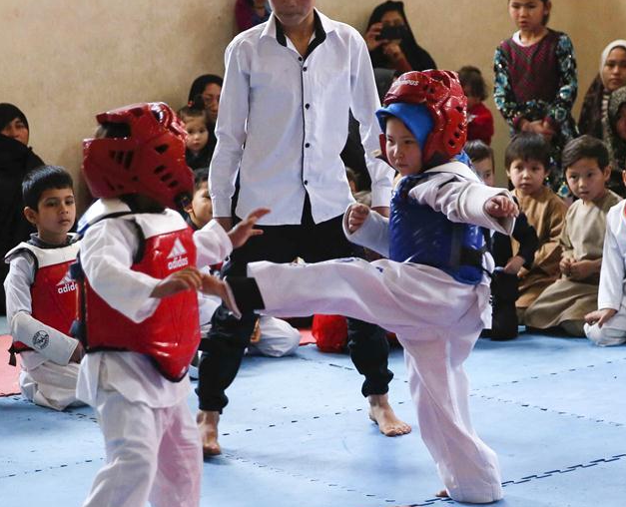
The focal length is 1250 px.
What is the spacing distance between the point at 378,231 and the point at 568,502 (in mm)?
1095

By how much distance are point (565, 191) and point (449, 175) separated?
4.44 m

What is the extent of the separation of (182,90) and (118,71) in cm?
54

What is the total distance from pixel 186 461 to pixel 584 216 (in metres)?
4.18

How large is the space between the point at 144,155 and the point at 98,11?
6.01 meters

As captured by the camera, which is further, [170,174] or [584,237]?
[584,237]

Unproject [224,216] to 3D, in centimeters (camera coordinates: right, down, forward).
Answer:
(-34, -14, 483)

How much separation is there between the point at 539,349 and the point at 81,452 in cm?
278

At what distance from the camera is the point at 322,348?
263 inches

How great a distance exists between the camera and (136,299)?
10.6 feet

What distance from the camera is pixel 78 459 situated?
187 inches

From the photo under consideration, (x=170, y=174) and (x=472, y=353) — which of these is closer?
(x=170, y=174)

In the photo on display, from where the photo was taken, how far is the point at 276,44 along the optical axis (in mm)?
4820

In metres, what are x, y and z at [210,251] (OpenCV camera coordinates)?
(-0.30, -0.01, 3.65)

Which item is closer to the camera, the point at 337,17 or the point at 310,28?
the point at 310,28

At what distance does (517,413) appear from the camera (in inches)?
206

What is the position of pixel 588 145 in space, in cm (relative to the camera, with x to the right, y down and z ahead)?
(157, -62, 714)

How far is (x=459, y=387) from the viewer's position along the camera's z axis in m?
4.11

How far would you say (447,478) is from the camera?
4.06 m

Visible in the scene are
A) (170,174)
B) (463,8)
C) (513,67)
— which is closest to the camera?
(170,174)

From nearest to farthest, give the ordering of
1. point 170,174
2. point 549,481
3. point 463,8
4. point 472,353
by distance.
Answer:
1. point 170,174
2. point 549,481
3. point 472,353
4. point 463,8

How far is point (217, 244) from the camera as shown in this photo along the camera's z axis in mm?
3675

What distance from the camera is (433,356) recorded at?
401 cm
